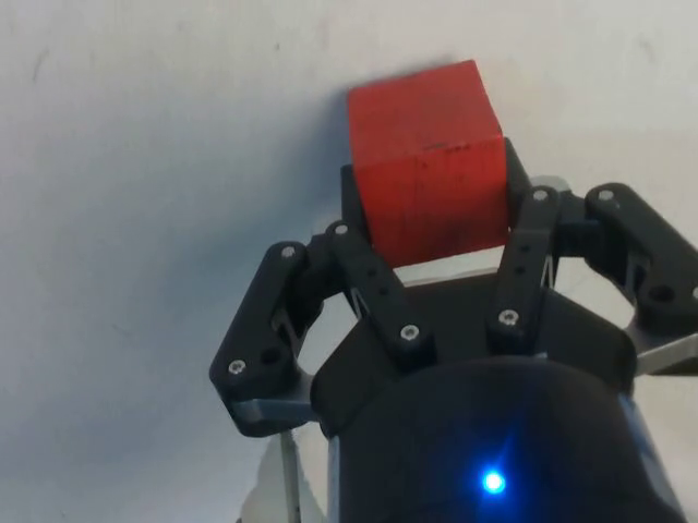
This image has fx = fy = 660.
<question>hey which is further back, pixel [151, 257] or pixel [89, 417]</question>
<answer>pixel [89, 417]</answer>
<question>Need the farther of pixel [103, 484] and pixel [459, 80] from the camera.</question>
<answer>pixel [103, 484]</answer>
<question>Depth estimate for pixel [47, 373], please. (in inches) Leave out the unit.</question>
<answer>13</answer>
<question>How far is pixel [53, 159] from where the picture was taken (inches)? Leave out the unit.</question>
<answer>10</answer>
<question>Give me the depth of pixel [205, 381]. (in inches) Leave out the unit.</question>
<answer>14</answer>
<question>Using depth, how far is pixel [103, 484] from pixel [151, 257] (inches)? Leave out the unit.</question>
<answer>7</answer>
